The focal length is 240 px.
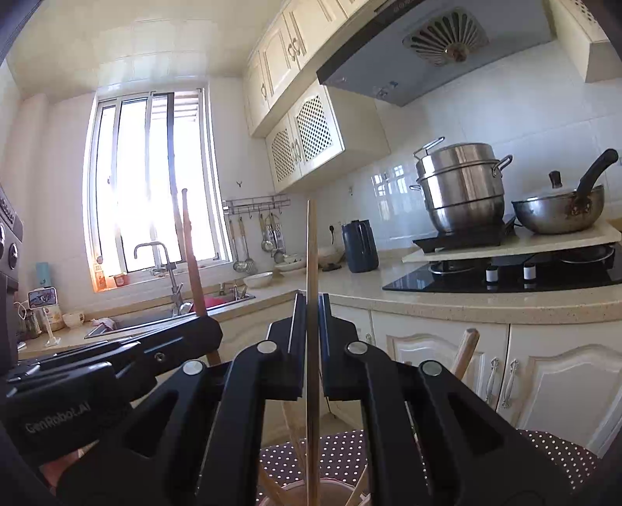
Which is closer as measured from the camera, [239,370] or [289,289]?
[239,370]

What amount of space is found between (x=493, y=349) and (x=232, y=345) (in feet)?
2.817

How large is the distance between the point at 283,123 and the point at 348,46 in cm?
83.7

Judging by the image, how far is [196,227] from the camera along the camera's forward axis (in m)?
1.413

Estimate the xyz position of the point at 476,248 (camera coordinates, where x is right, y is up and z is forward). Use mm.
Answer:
(423, -22, 514)

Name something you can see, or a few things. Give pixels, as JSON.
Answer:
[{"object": "wide window", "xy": [152, 183]}]

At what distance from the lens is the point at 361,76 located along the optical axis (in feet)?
2.417

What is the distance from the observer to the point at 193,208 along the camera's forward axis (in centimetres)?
141.2

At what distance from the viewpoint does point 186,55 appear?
1113 mm

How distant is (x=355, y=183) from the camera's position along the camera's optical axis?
1434 millimetres

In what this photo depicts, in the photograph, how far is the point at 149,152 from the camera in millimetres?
1267

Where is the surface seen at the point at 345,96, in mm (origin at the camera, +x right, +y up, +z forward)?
(159, 710, 1032)

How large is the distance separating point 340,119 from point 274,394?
1119 millimetres

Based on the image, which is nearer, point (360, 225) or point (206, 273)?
point (360, 225)

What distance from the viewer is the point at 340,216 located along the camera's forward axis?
5.329 feet

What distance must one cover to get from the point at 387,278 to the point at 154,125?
175.0cm

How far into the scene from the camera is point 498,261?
1.640ft

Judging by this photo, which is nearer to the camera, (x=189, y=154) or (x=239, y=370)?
(x=239, y=370)
